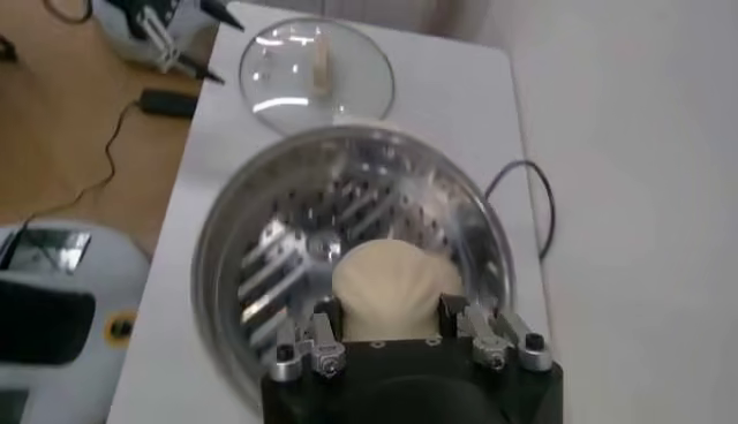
I need to know which is nearer the camera, the spot at 605,355 or the spot at 501,111.

The spot at 605,355

How far does the spot at 559,39 lie from the point of view of this shot?

Approx. 65.5 cm

Camera-wise, the spot at 108,259 or the spot at 403,80, which is closer?

The spot at 403,80

Given 20 cm, is the spot at 200,357 nearer the camera than that? (Y/N)

N

What's the camera depth reading for the spot at 564,163?

Approx. 61.0 cm

Could you work out the distance between the spot at 200,357 and the spot at 108,259?

Approx. 69.6 cm

